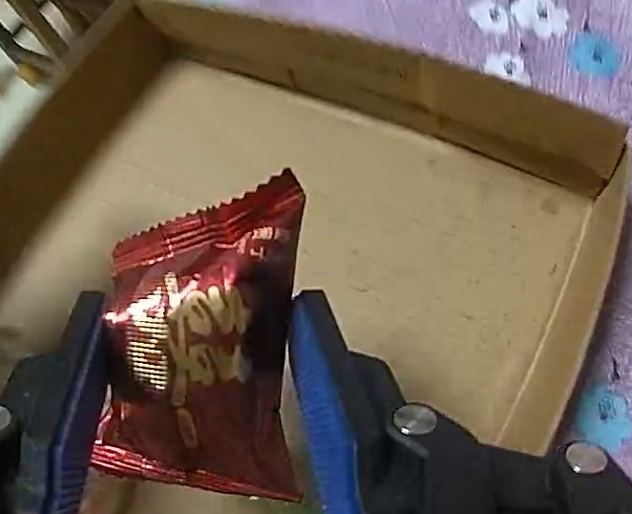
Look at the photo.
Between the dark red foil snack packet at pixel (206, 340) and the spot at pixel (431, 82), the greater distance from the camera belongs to the spot at pixel (431, 82).
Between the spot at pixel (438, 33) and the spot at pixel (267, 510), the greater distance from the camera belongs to the spot at pixel (438, 33).
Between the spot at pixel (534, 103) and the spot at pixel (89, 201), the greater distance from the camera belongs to the spot at pixel (89, 201).
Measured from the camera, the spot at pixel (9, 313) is 21.2cm away.
